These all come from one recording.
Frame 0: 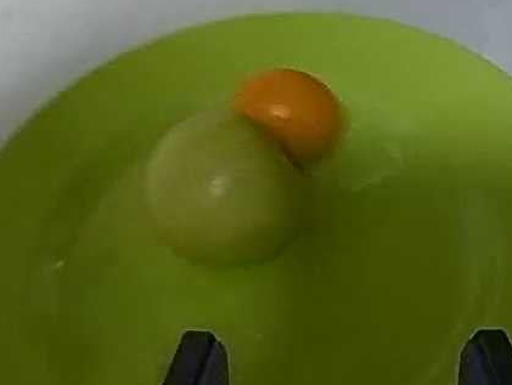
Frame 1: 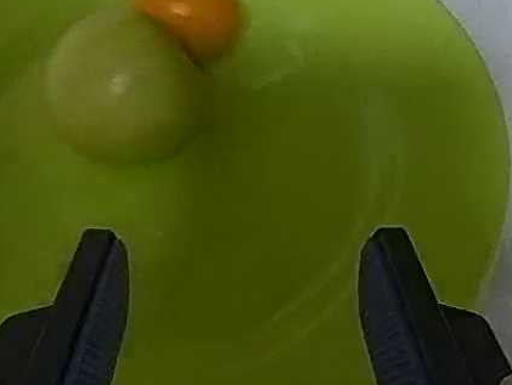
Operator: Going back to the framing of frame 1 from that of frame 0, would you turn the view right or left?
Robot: right
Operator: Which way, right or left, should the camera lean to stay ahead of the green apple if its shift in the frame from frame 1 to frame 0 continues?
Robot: right
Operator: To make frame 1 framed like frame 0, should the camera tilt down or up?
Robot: up
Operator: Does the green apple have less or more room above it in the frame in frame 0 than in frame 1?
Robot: more
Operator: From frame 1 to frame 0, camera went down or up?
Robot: up
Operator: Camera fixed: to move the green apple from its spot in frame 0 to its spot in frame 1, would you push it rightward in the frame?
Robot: no
